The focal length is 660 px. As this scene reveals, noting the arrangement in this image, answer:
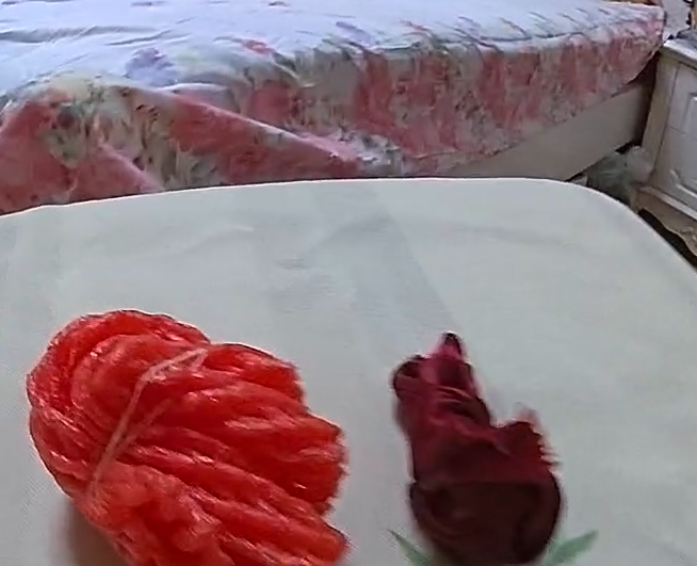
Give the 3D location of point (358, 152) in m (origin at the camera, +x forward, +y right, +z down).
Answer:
(0.645, 0.014, -0.129)

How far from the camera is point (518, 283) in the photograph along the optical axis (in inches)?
9.86

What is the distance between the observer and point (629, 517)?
16.3 cm

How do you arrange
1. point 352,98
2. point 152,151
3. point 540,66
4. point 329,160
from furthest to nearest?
point 540,66
point 352,98
point 329,160
point 152,151

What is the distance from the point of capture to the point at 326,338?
20.9cm

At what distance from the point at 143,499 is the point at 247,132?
0.426m

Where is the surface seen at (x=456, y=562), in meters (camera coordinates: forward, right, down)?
(0.147, 0.029, 0.065)

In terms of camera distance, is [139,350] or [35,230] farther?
[35,230]

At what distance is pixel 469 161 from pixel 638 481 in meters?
0.745

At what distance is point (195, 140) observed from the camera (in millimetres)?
472

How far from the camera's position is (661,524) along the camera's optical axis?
0.162m

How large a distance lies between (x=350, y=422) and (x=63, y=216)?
0.160 meters

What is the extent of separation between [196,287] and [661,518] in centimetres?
16.9

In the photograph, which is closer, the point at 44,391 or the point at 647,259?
the point at 44,391

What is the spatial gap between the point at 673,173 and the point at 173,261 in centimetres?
168.6

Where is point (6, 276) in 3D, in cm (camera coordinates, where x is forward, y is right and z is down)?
(22.3, -12.7, -0.6)

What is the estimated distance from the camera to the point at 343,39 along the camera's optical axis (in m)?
0.660

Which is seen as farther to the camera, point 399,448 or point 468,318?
point 468,318

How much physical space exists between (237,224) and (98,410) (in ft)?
0.501

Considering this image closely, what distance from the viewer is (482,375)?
0.204m

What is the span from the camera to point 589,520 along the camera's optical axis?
161mm

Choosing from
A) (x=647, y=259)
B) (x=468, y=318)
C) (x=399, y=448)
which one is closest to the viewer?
(x=399, y=448)

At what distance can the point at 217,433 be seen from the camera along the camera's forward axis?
12.1 cm
